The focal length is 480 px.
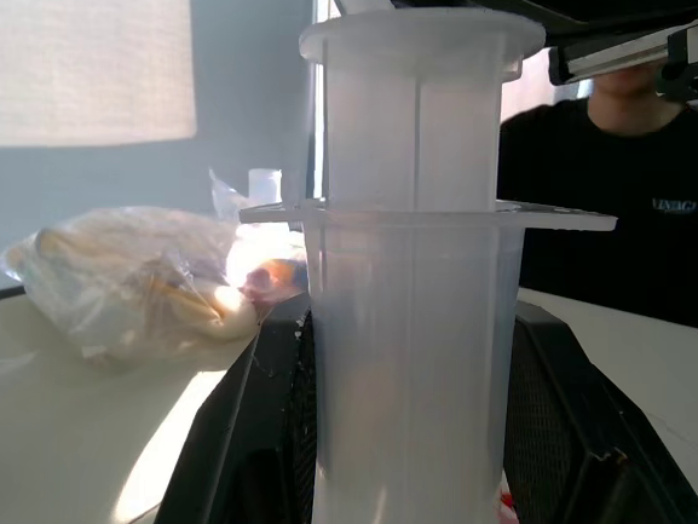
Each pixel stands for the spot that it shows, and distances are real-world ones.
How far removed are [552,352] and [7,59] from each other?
33.57 inches

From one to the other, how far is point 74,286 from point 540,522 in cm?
48.9

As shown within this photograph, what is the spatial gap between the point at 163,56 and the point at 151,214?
403 mm

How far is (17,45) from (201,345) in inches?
22.11

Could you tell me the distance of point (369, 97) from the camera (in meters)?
0.075

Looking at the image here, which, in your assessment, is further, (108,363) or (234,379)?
(108,363)

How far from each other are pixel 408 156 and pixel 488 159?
13mm

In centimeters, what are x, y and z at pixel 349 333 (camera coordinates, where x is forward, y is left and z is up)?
(8.0, 0.0, -1.2)

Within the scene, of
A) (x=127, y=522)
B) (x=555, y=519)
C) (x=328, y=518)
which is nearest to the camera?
(x=555, y=519)

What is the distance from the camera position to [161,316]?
446mm

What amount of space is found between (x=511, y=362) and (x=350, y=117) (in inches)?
1.96

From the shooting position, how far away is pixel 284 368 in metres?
0.070

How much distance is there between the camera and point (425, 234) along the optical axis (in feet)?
0.239

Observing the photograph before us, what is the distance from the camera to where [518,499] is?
0.252ft

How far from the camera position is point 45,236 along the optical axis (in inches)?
21.52

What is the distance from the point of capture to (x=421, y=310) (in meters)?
0.075

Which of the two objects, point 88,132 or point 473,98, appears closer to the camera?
point 473,98

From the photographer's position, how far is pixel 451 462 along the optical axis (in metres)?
0.082

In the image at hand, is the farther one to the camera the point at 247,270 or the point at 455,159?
the point at 247,270

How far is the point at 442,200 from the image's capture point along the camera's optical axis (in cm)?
7.6

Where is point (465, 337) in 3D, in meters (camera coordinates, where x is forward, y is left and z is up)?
(0.077, -0.019, -0.012)

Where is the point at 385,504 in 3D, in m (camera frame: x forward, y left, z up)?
(0.085, -0.007, -0.044)

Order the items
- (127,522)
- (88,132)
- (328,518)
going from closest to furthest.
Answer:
(328,518) < (127,522) < (88,132)
